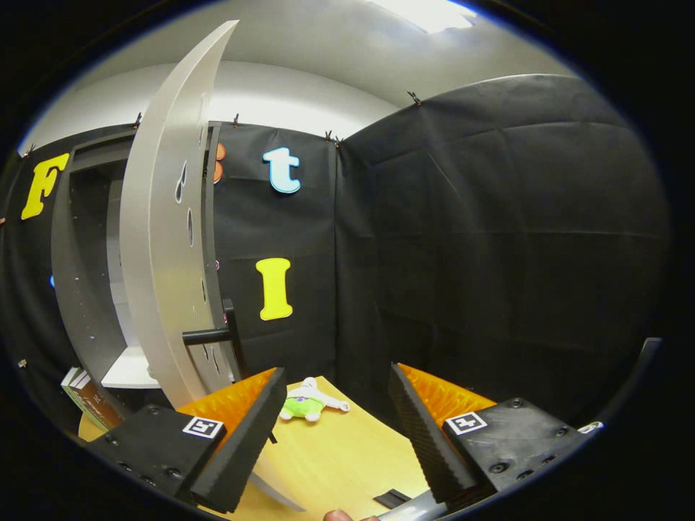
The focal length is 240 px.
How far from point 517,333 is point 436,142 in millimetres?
714

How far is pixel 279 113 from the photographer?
103.2 centimetres

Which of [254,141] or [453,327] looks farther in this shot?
[254,141]

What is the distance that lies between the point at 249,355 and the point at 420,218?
1034 mm

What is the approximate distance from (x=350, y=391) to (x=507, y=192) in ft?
4.80

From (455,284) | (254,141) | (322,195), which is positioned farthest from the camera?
(322,195)

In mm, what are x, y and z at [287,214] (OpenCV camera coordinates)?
(-280, -251, 1079)

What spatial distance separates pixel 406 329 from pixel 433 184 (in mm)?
638

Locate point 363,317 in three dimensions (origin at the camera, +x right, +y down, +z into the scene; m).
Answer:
(0.081, 0.330, 1.173)

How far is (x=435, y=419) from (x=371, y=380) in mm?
1261

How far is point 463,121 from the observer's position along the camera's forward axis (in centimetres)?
54.5

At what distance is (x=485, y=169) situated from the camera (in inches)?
21.33

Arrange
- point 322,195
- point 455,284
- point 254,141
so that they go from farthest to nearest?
point 322,195
point 254,141
point 455,284

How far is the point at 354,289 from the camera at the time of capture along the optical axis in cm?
120.9

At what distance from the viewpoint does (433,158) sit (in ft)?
2.25

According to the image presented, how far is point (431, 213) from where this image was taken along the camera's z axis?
744 mm

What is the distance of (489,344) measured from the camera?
581mm

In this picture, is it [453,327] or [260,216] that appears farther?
[260,216]

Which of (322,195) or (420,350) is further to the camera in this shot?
(322,195)

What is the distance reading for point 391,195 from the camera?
90.4cm

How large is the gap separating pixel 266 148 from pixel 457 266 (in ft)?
3.30

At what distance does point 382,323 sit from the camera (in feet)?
3.41

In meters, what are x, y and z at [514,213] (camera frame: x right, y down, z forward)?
(0.438, -0.144, 0.500)
